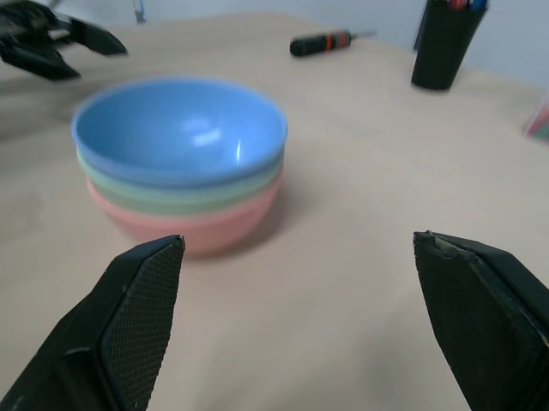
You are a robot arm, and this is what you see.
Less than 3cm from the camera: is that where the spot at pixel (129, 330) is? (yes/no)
no
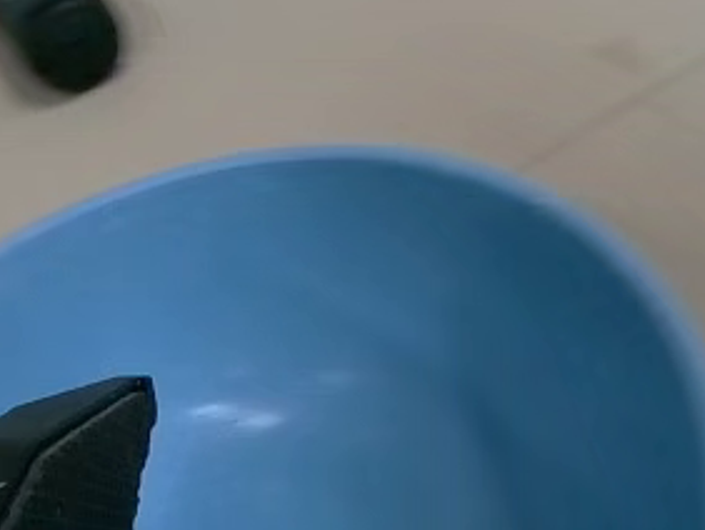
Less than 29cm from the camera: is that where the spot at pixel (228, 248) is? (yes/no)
yes
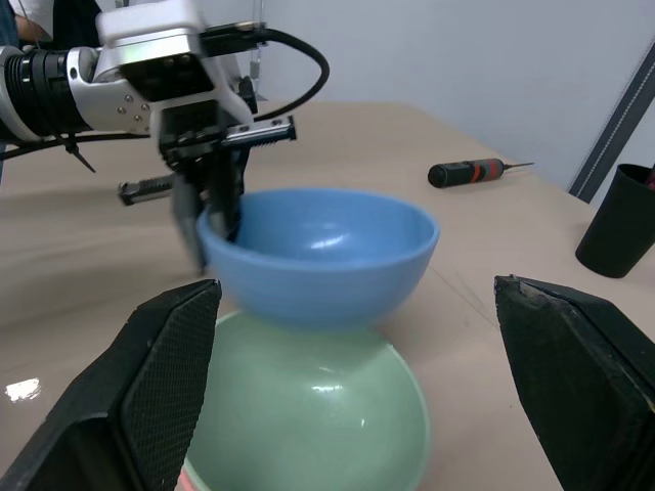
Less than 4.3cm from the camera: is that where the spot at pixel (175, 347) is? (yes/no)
no
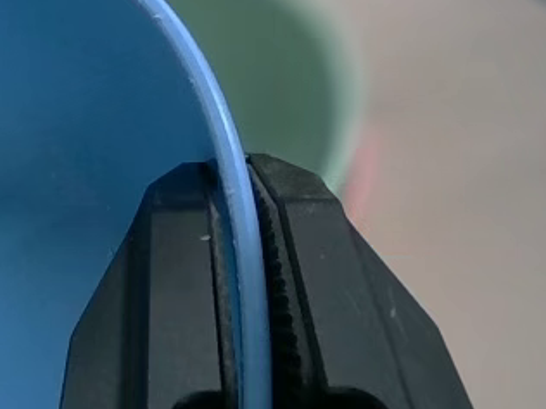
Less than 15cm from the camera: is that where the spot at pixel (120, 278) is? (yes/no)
yes
